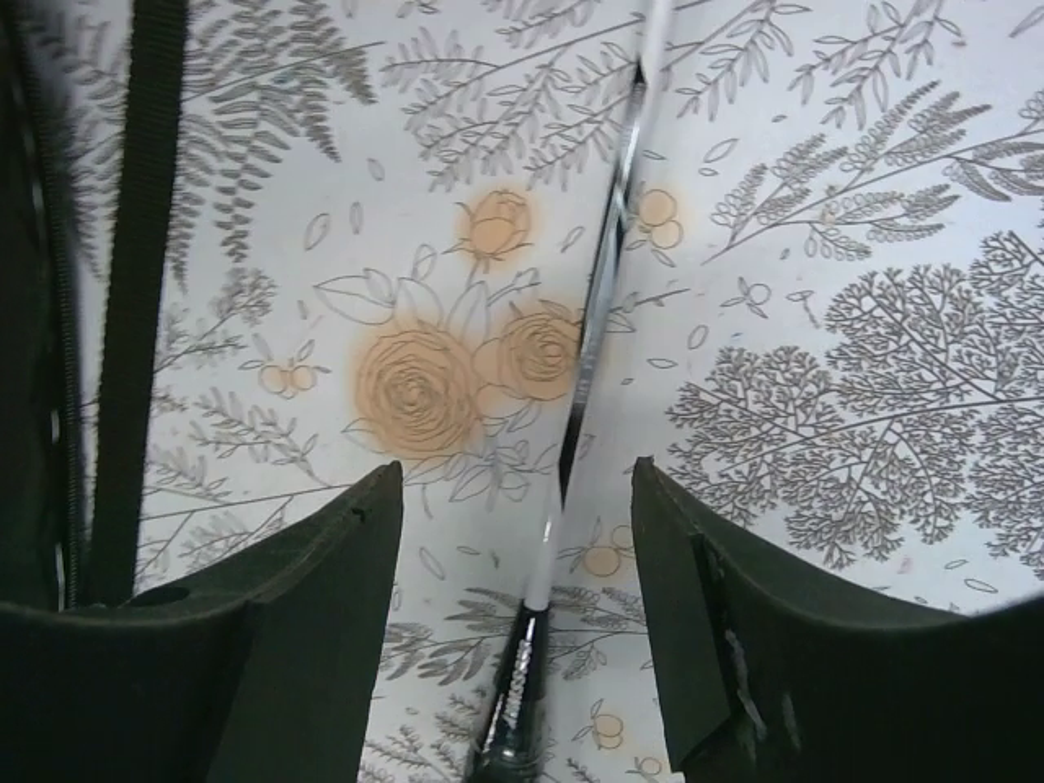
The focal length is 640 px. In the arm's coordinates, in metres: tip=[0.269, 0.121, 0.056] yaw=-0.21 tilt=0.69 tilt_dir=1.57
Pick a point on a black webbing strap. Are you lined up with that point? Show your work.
Black webbing strap: pixel (118, 537)
Spot straight below the gripper: (545, 431)
Gap right in the image ~ -0.154 m
Gap up in the image ~ -0.046 m
Image right, in the arm's axes = (cos(yaw), sin(yaw)) = (cos(-0.21), sin(-0.21)) = (0.978, -0.208)
Image up, in the arm's axes = (-sin(yaw), cos(yaw)) = (0.208, 0.978)
Move = gap right * image right + gap up * image up = -0.154 * (0.978, -0.208) + (-0.046) * (0.208, 0.978) = (-0.160, -0.013) m
Goal = tip + move = (0.269, 0.121) + (-0.160, -0.013) = (0.109, 0.108) m
Distance to move = sqrt((-0.160)**2 + (-0.013)**2) = 0.161 m
Lined up (within 0.02 m)? 0.161 >= 0.02, so no
